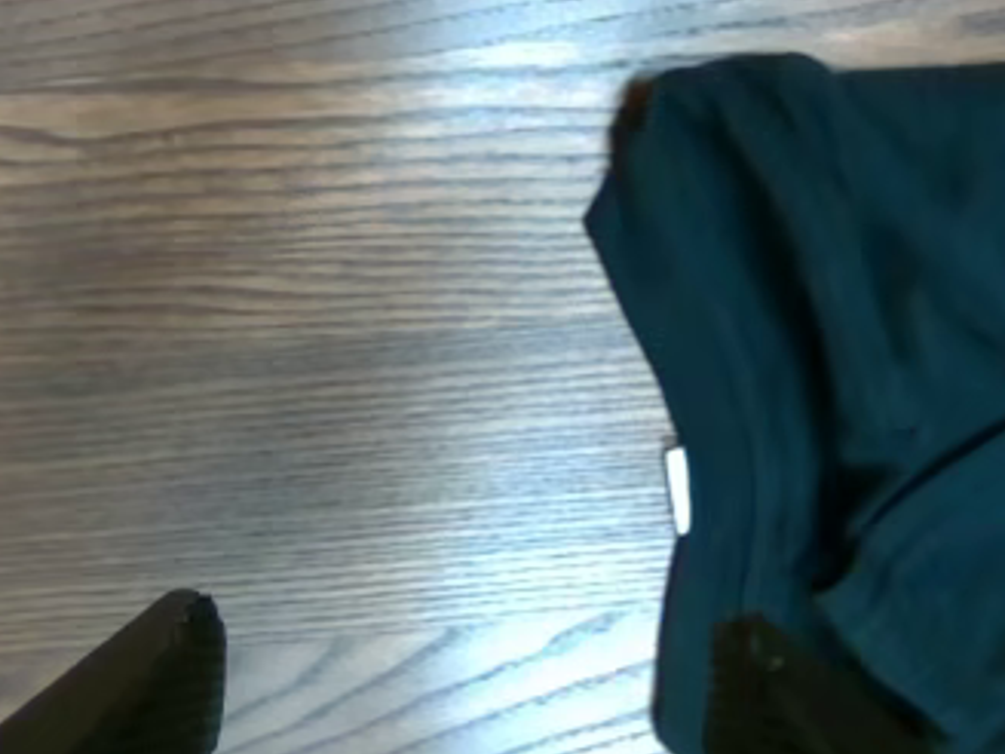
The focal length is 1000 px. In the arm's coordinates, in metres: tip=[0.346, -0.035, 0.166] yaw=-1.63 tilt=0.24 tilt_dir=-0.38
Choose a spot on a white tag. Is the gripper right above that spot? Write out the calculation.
White tag: pixel (678, 485)
Spot straight below the gripper: (417, 272)
Error right in the picture ≈ 0.075 m
Error up in the picture ≈ -0.064 m
Picture right, in the arm's axes = (cos(yaw), sin(yaw)) = (cos(-1.63), sin(-1.63)) = (-0.059, -0.998)
Picture up, in the arm's axes = (-sin(yaw), cos(yaw)) = (0.998, -0.059)
Move = error right × picture right + error up × picture up = 0.075 × (-0.059, -0.998) + (-0.064) × (0.998, -0.059) = (-0.068, -0.071) m
New position = tip + move = (0.346, -0.035) + (-0.068, -0.071) = (0.278, -0.106) m
Distance to move = √((-0.068)² + (-0.071)²) = 0.098 m
Lined up (within 0.02 m)? 0.098 ≥ 0.02, so no
